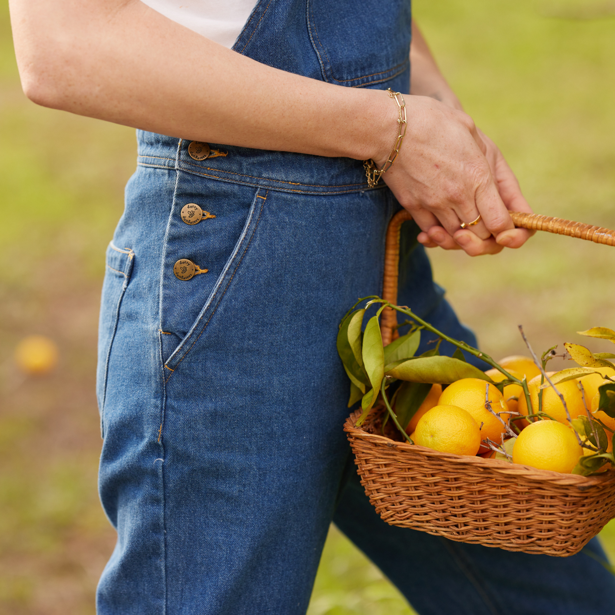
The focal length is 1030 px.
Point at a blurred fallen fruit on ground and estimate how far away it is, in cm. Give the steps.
Position in the image: (36, 355)
Edge pixels: (14, 356), (58, 353)
Size in the image = √((58 − 14)² + (356 − 353)²) = 44 px
Real size ≈ 6.9 cm
Distance = focal length × real size / size in the image = 1030 × 6.9 / 44 = 161.5 cm
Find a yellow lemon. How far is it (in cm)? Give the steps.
Position in the image: (478, 405)
Edge pixels: (454, 382), (505, 432)
Size in the image = √((505 − 454)² + (432 − 382)²) = 71 px
Real size ≈ 4.7 cm
Distance = focal length × real size / size in the image = 1030 × 4.7 / 71 = 68.2 cm
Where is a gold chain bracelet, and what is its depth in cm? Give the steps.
Position in the image: (396, 145)
Edge pixels: (372, 187), (402, 96)
Size in the image = √((402 − 372)² + (187 − 96)²) = 96 px
Real size ≈ 6.5 cm
Distance = focal length × real size / size in the image = 1030 × 6.5 / 96 = 69.7 cm
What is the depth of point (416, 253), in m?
0.847
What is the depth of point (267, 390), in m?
0.687
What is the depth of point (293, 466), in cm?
70.4
